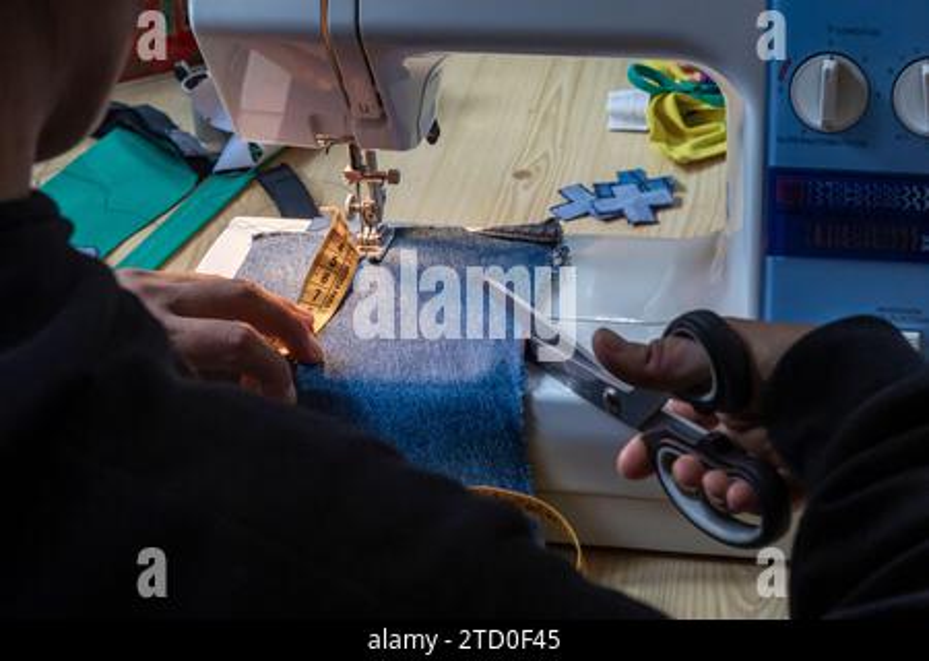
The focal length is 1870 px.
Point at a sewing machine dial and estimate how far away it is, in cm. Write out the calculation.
Location: (830, 93)
Endpoints: (793, 79), (866, 108)
Span in pixels = sqrt((866 - 793)^2 + (108 - 79)^2) = 79 px
True span ≈ 4.3 cm
Depth = focal length * true span / span in pixels = 1870 * 4.3 / 79 = 101.8 cm
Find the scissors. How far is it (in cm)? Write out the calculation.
Location: (674, 426)
Endpoints: (488, 279), (789, 519)
Span in pixels = sqrt((789 - 488)^2 + (519 - 279)^2) = 385 px
True span ≈ 19.6 cm
Depth = focal length * true span / span in pixels = 1870 * 19.6 / 385 = 95.2 cm
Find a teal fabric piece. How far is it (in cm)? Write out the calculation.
Location: (118, 189)
Endpoints: (65, 215), (182, 160)
Span in pixels = sqrt((182 - 65)^2 + (215 - 160)^2) = 129 px
True span ≈ 10.6 cm
Depth = focal length * true span / span in pixels = 1870 * 10.6 / 129 = 153.7 cm
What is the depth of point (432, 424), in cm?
111.6
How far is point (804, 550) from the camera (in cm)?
84.9
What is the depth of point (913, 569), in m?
0.799
